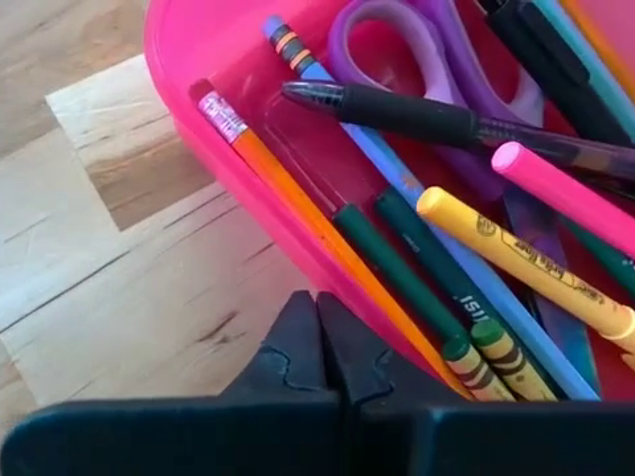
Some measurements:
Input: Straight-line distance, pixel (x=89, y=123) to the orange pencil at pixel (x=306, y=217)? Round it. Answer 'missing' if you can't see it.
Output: approx. 7 centimeters
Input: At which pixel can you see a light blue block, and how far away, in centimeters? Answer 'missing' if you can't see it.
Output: missing
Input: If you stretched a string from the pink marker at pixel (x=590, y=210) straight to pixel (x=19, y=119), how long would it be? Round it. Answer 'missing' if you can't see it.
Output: approx. 15 centimeters
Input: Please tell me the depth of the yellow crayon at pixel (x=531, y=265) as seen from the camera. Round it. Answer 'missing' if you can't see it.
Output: approx. 11 centimeters
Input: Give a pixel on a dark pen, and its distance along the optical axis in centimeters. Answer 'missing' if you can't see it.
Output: (x=453, y=126), 12 centimeters
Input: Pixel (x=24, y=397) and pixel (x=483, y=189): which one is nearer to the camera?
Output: pixel (x=24, y=397)
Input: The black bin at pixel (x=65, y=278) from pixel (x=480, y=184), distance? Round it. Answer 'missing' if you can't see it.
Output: missing
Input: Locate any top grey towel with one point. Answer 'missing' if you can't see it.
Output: missing
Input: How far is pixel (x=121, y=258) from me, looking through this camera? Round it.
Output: approx. 11 centimeters
